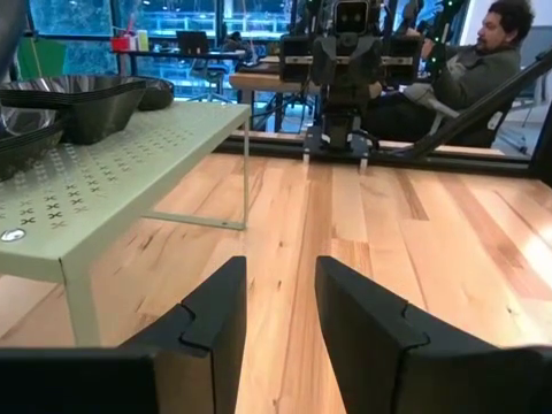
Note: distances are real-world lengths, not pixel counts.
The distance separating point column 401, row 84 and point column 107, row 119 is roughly 40.3 centimetres.
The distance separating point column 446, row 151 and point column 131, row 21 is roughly 477.5 centimetres.
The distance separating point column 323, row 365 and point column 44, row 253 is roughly 22.0 centimetres.
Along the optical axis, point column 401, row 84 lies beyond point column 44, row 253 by 38.6 centimetres.
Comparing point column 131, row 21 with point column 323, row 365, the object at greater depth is point column 131, row 21.
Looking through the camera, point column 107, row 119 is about 26.8 centimetres away.
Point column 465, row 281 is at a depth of 39.7 centimetres.
